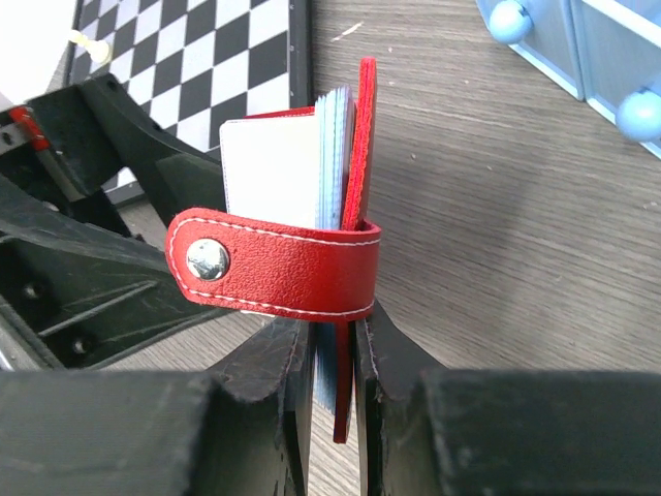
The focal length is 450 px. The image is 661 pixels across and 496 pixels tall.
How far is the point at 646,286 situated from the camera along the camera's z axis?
179 millimetres

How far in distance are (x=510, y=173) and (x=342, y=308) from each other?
0.516ft

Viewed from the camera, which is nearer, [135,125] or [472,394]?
[472,394]

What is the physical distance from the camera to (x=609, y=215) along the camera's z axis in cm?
19.3

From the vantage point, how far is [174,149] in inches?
9.81

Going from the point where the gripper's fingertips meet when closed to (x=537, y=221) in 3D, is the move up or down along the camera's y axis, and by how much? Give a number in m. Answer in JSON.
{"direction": "up", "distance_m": 0.030}

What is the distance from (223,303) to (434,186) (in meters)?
0.169

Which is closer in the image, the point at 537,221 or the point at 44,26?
the point at 537,221

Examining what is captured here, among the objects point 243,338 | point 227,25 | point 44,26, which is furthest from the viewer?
point 44,26

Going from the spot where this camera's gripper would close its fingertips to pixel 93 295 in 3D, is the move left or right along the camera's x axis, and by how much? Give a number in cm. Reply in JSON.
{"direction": "left", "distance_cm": 9.7}

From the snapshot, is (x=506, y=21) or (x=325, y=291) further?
(x=506, y=21)

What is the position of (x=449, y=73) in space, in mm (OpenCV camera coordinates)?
(69, -100, 254)

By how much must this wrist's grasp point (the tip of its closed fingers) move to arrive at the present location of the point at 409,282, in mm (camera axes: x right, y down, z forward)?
(40, 1, 87)

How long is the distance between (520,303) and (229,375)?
0.541ft

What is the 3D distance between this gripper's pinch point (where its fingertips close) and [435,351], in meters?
0.093

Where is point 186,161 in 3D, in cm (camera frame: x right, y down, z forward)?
(-8.0, -4.8, 25.2)

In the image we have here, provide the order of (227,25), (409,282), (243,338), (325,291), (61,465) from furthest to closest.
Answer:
(227,25) → (243,338) → (409,282) → (325,291) → (61,465)

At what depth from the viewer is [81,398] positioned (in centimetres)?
3.3

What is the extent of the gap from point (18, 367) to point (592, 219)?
0.494m

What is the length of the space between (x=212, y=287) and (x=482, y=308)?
152 millimetres

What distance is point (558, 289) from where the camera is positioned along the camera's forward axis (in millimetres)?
197

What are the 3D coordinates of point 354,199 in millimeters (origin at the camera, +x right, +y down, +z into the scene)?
(6, -12, 110)

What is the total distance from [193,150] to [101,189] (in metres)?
0.054

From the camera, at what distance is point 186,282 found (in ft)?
0.327

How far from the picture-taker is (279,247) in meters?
0.095

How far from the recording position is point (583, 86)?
7.81 inches

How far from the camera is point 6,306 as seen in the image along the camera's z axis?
165 millimetres
